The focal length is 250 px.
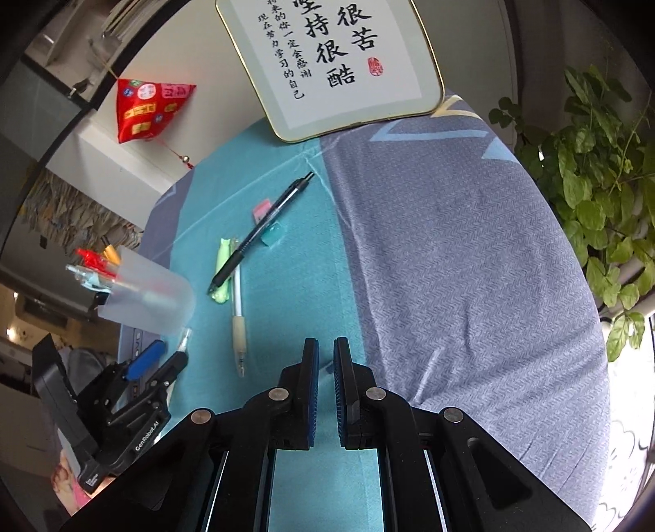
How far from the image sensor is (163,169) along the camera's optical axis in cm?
60.8

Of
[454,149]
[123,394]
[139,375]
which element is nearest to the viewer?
[454,149]

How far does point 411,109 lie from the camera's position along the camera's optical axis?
0.188 m

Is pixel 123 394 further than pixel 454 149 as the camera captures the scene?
Yes

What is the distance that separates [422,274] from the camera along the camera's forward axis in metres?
0.145

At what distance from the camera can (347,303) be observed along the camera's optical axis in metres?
0.162

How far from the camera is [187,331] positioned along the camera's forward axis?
23.1cm

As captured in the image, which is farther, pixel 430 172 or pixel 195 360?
pixel 195 360

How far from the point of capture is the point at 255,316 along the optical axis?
0.196m

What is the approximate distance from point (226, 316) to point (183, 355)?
6.6 cm

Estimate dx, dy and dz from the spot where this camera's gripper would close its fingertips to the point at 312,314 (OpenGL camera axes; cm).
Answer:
(-1.0, 1.2, -4.2)

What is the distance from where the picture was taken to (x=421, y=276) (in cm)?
14.5

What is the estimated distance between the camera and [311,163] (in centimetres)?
23.1

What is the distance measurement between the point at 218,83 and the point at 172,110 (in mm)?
123

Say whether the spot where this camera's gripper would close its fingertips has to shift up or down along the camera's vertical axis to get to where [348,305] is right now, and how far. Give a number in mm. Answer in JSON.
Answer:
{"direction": "up", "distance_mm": 20}

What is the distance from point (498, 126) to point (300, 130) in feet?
1.270

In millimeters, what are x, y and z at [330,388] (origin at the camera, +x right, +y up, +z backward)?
(3, -66, -143)

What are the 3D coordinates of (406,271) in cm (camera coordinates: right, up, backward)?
(5.0, 0.5, -15.0)

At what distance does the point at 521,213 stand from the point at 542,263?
0.121 feet

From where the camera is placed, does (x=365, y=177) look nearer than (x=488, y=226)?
No

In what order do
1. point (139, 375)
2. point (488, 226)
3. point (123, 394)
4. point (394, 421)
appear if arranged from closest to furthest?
point (394, 421) → point (488, 226) → point (139, 375) → point (123, 394)

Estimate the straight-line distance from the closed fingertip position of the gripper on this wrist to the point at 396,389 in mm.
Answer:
45

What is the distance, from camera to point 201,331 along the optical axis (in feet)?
0.731

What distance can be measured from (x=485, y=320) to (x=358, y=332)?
0.076 m

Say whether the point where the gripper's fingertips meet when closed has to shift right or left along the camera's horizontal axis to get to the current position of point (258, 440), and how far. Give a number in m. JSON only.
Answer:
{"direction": "left", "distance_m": 0.019}

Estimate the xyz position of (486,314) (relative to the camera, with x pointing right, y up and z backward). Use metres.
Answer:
(0.089, -0.019, -0.118)

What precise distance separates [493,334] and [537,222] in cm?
8.0
